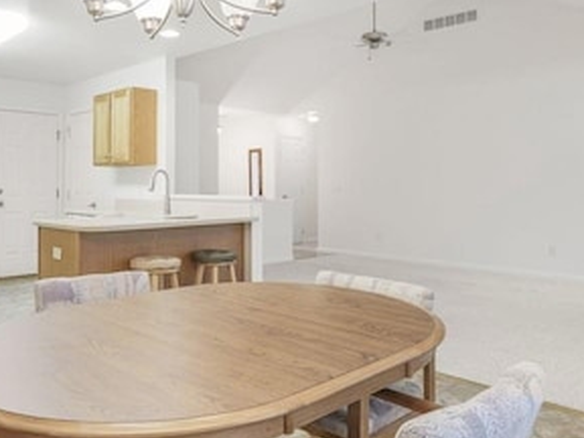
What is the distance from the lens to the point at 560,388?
344cm

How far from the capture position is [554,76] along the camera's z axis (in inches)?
287

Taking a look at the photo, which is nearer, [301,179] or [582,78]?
[582,78]

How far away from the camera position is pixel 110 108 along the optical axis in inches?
218

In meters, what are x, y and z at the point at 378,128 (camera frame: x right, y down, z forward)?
(1.27, -1.44, 9.00)

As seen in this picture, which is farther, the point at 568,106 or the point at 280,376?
the point at 568,106

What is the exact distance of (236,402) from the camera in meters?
1.07

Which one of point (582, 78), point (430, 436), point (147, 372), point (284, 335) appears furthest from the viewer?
point (582, 78)

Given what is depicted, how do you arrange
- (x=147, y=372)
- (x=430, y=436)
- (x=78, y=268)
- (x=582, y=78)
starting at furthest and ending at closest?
1. (x=582, y=78)
2. (x=78, y=268)
3. (x=147, y=372)
4. (x=430, y=436)

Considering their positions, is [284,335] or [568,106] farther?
[568,106]

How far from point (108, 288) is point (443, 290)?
4873 mm

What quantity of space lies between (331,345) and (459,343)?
9.86 feet

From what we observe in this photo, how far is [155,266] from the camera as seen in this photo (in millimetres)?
3599

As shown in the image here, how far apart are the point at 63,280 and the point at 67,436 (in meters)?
1.25

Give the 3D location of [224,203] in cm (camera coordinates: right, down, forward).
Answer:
(-63, -14, 479)

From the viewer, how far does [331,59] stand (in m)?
8.24

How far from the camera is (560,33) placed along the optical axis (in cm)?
701

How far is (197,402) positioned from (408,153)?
7.98 metres

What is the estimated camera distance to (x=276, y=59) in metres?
7.58

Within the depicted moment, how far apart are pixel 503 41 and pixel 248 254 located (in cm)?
461

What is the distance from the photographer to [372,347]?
1499mm

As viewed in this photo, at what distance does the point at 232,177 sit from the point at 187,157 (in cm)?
387

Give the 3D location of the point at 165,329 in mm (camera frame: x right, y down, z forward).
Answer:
(-381, 324, 1567)
